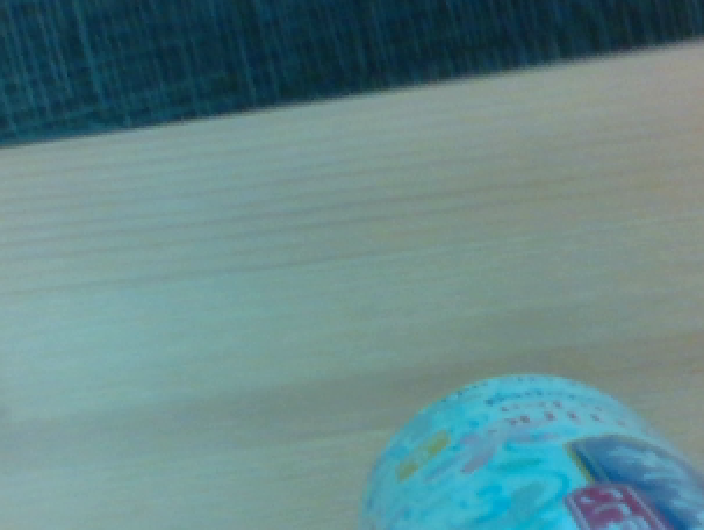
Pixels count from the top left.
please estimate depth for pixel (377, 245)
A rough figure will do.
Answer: Its depth is about 325 mm.
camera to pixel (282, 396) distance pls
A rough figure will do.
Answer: The depth is 329 mm.
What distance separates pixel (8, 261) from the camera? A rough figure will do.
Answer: It's roughly 325 mm from the lens.
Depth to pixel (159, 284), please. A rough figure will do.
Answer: About 326 mm.
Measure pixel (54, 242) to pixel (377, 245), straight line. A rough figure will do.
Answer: Estimated: 75 mm.
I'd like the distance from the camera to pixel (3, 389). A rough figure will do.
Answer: 328 mm from the camera.
